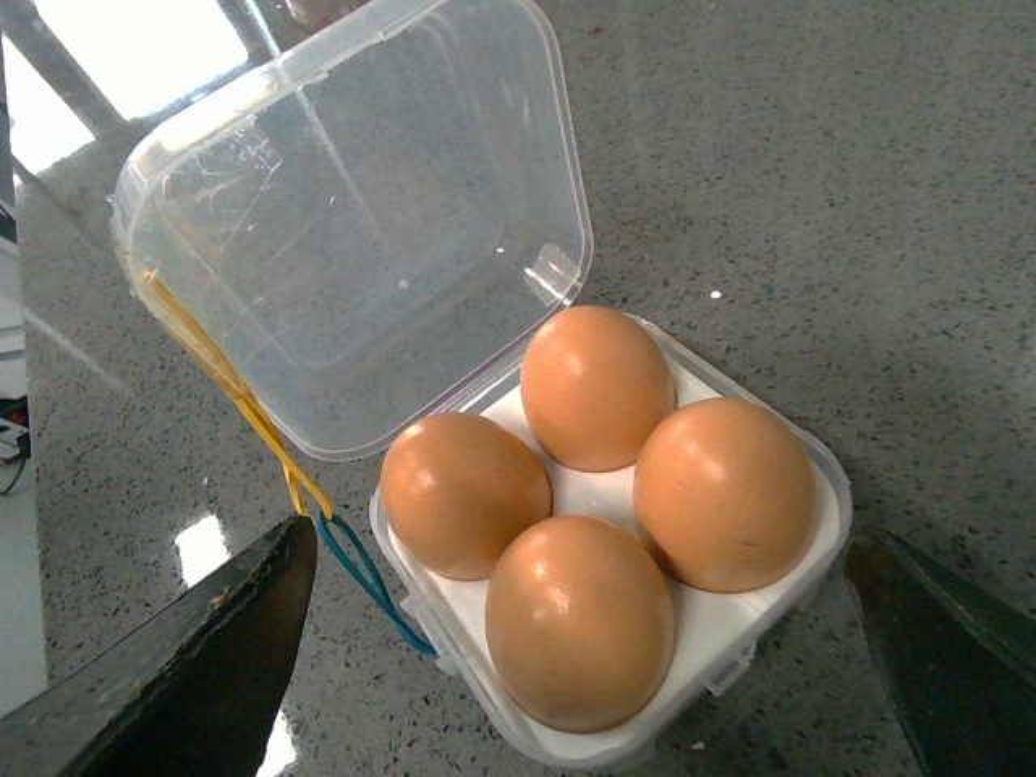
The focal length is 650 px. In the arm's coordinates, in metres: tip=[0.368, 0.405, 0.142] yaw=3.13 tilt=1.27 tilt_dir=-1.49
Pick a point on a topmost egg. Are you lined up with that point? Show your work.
Topmost egg: at (599, 389)
Going straight down, the gripper lands at: (620, 651)
Error right in the picture ≈ 0.001 m
Error up in the picture ≈ 0.073 m
Picture right, in the arm's axes = (cos(yaw), sin(yaw)) = (cos(3.13), sin(3.13)) = (-1.000, 0.012)
Picture up, in the arm's axes = (-sin(yaw), cos(yaw)) = (-0.012, -1.000)
Move = error right × picture right + error up × picture up = 0.001 × (-1.000, 0.012) + 0.073 × (-0.012, -1.000) = (-0.002, -0.073) m
New position = tip + move = (0.368, 0.405) + (-0.002, -0.073) = (0.366, 0.332) m
Length of the move = √((-0.002)² + (-0.073)²) = 0.073 m
Lined up (within 0.02 m)? 0.073 ≥ 0.02, so no
